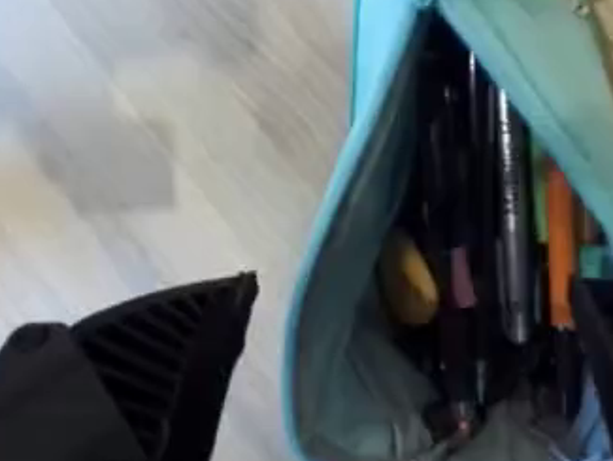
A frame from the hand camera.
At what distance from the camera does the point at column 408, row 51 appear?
~21.6 centimeters
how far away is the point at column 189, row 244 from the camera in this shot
~35.2 centimeters
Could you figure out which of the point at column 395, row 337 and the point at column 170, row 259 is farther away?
the point at column 170, row 259
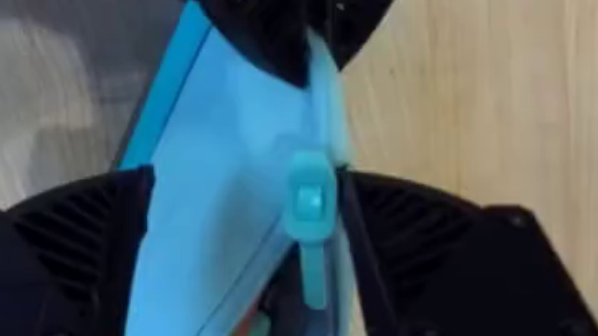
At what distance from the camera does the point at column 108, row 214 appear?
~15.7 centimeters
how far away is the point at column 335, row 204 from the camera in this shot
~21.2 centimeters
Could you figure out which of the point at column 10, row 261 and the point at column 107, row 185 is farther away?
the point at column 107, row 185
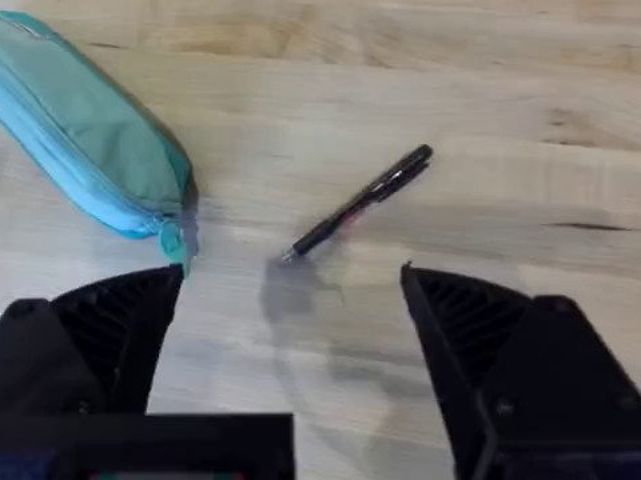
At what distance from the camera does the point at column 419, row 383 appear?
~37.9 centimeters
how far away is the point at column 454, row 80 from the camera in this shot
~37.8 centimeters
